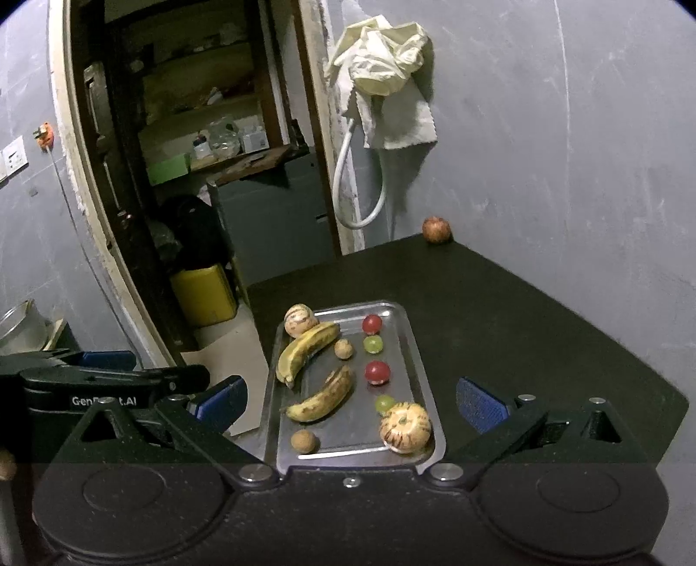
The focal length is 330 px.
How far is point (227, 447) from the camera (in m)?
0.064
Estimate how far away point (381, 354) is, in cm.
46.2
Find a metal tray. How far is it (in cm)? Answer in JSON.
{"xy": [349, 437], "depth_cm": 35.5}
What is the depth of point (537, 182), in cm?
45.9
